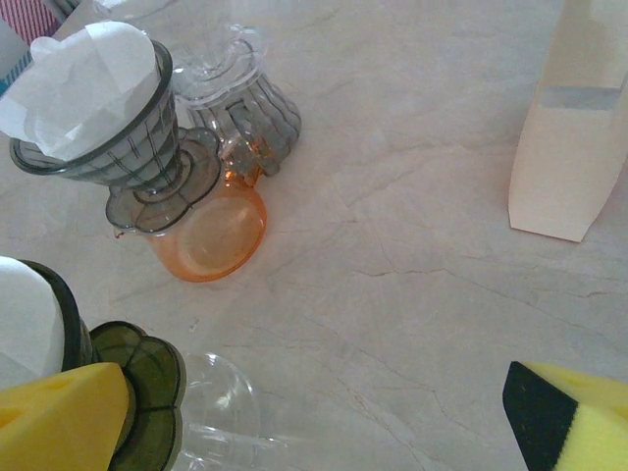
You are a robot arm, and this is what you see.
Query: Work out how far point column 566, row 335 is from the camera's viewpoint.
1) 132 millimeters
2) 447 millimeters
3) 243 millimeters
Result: 3
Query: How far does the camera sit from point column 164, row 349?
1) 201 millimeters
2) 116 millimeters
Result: 1
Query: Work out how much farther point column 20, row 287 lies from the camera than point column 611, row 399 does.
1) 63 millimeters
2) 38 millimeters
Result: 1
